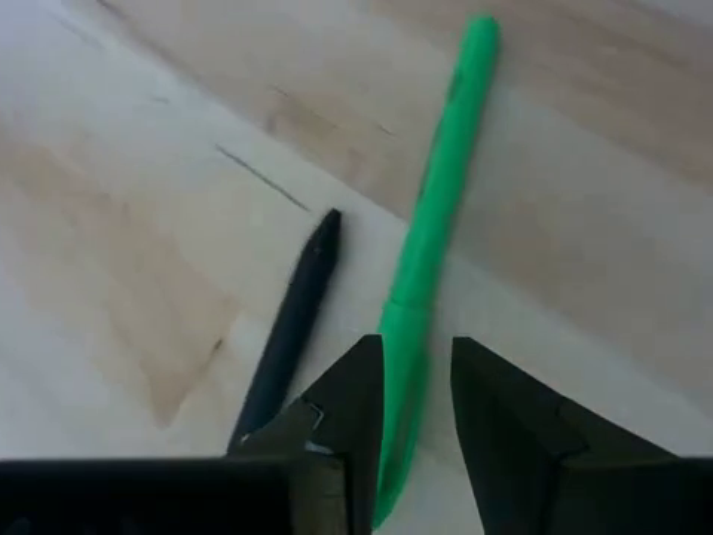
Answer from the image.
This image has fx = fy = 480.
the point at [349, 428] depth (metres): 0.064
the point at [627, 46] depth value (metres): 0.114
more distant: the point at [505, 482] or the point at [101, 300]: point at [101, 300]
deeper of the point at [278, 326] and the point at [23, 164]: point at [23, 164]
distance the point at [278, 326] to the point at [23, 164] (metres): 0.107
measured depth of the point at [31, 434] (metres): 0.151
